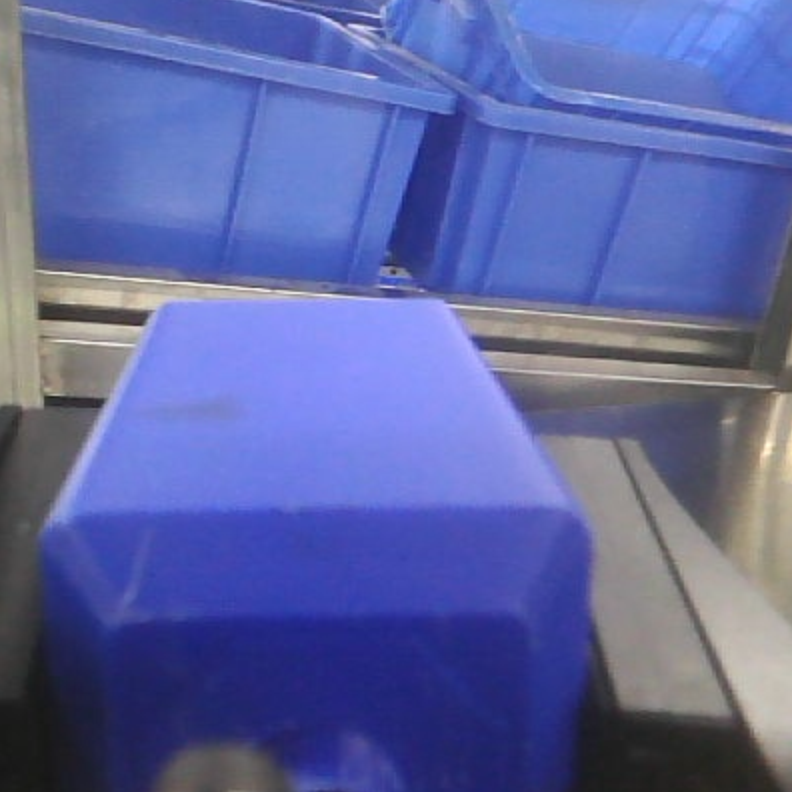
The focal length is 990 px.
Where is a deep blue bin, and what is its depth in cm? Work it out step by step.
Pixel: (319, 545)
Opposite edges: (43, 552), (589, 552)
Size in pixels = 589 - 43 = 546 px
True size ≈ 4.1 cm
Depth = focal length * true size / size in pixels = 990 * 4.1 / 546 = 7.4 cm
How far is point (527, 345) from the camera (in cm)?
75.6
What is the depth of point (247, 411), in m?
0.095
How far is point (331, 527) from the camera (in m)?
0.075
